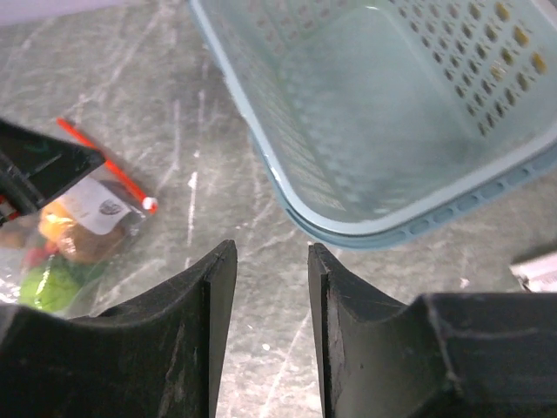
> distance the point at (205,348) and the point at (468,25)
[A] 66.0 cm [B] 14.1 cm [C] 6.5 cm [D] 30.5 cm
D
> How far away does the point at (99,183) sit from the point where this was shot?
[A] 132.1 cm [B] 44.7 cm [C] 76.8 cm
B
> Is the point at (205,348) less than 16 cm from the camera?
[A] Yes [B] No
A
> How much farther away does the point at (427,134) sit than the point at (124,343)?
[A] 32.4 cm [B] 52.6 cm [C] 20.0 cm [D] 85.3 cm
A
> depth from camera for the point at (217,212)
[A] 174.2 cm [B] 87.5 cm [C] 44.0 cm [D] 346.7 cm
C
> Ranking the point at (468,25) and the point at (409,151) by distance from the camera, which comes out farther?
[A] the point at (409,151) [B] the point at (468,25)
A
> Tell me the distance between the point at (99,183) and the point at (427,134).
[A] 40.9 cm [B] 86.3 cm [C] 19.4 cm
A
